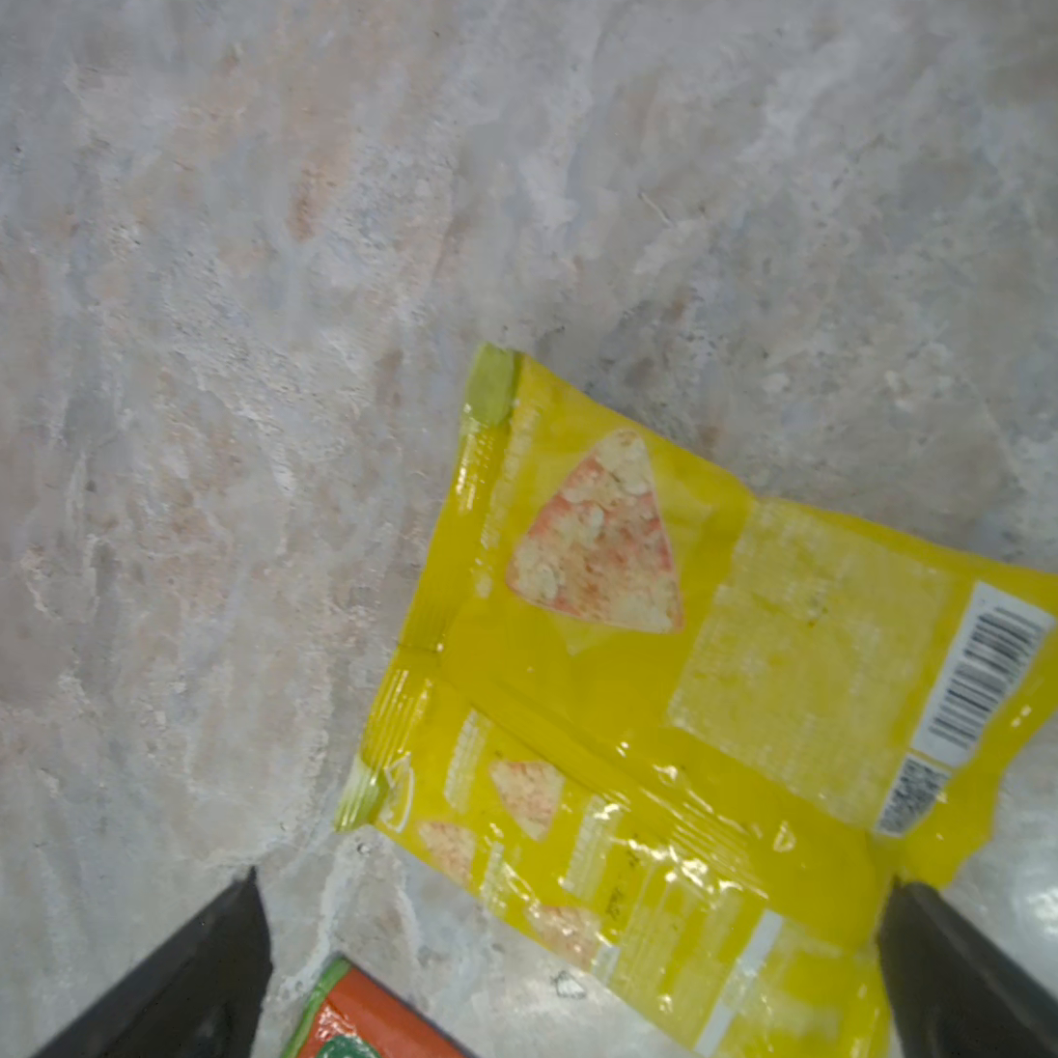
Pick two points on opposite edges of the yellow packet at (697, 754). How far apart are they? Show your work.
Real size ≈ 13.7 cm
Edges: (401, 635), (961, 861)
Apparent size = √((961 - 401)² + (861 - 635)²) = 604 px
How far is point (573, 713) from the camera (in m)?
0.145
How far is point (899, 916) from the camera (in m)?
0.092
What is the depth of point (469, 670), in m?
0.161
